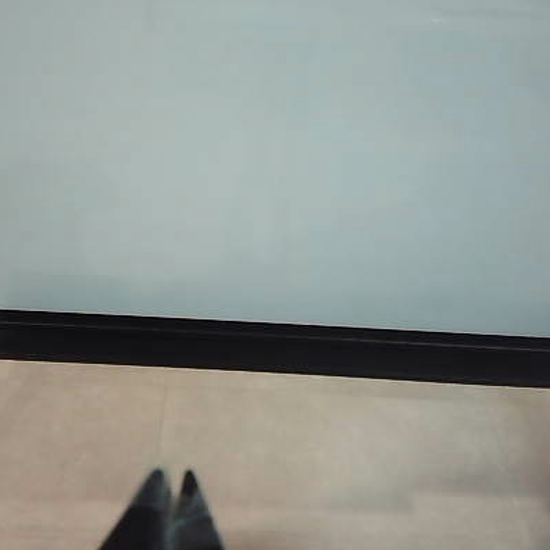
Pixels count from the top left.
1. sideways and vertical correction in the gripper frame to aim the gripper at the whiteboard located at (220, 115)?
Aligning the claw with the whiteboard located at (220, 115) in the gripper's own frame takes 0.1 inches to the left and 2.8 inches down.
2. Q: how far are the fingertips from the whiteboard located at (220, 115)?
The distance separating the whiteboard located at (220, 115) from the fingertips is 16.4 inches.
